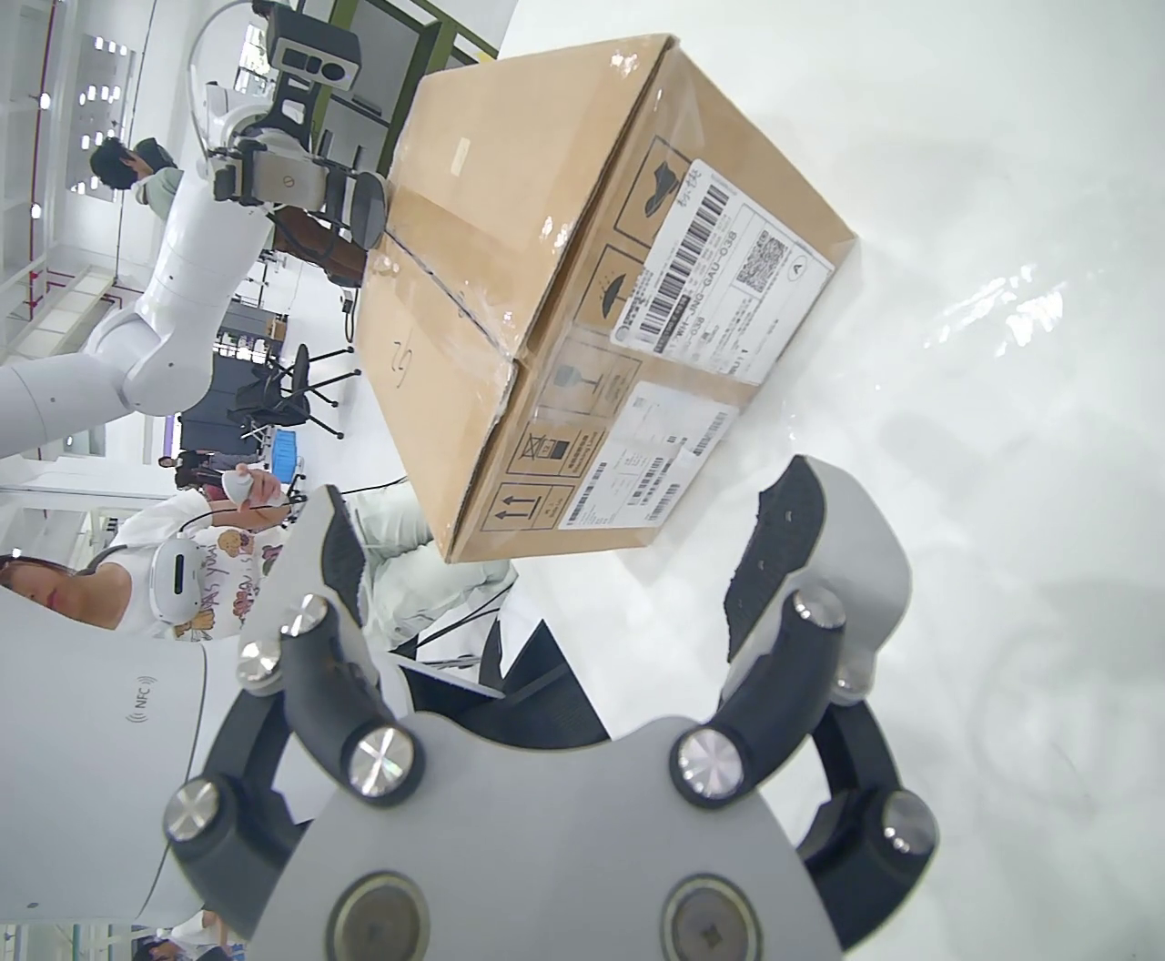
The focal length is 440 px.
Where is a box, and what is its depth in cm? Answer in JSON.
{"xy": [601, 258], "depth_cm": 16.8}
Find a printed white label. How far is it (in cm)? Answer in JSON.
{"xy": [725, 285], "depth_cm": 20.3}
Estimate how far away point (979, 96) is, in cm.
18.1
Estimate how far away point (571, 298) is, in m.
0.173
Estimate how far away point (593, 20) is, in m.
0.425
